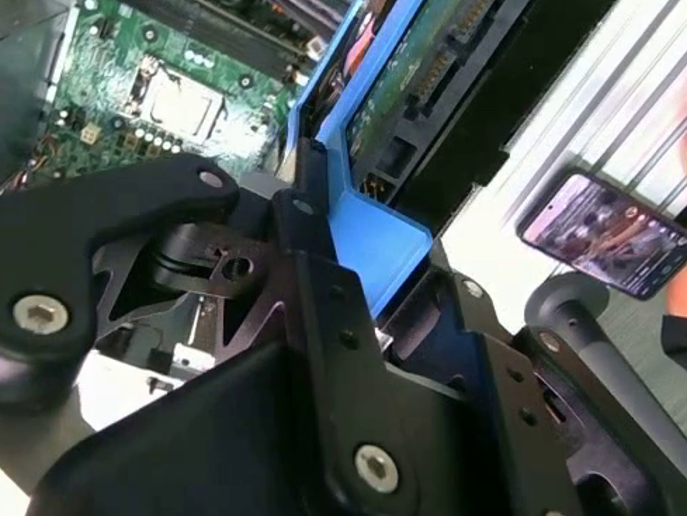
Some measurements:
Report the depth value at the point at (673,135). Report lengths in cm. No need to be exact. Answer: Approx. 47cm
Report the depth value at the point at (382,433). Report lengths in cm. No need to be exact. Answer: Approx. 7cm
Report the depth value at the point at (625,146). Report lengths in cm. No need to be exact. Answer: Approx. 47cm
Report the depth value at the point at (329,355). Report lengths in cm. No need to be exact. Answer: Approx. 8cm
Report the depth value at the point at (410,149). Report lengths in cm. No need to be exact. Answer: Approx. 13cm
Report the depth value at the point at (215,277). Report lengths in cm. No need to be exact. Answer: Approx. 11cm
